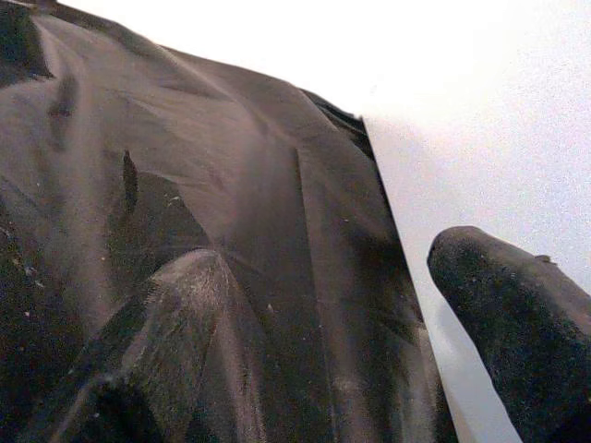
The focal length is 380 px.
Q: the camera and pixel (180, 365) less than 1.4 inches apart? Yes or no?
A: No
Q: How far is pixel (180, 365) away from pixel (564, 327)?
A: 2.7 inches
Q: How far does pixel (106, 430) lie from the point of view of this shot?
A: 2.3 inches
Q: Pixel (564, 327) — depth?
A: 2.4 inches
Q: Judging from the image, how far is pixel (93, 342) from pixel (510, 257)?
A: 3.2 inches
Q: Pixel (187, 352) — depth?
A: 3.0 inches
